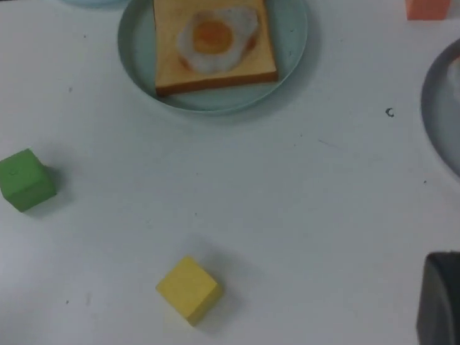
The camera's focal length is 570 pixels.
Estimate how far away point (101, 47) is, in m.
0.582
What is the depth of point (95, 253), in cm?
48.5
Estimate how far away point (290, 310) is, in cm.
45.2
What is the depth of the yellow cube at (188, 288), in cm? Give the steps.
Actual size ≈ 4.2 cm
Opposite edges: (170, 271), (209, 308)
Apparent size = √((209 − 170)² + (308 − 271)²) = 54 px
Distance = focal length × actual size / apparent size = 570 × 4.2 / 54 = 44.3 cm
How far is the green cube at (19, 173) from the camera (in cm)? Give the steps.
Actual size ≈ 4.7 cm
Opposite edges: (11, 156), (35, 205)
Apparent size = √((35 − 11)² + (205 − 156)²) = 55 px
Distance = focal length × actual size / apparent size = 570 × 4.7 / 55 = 48.7 cm
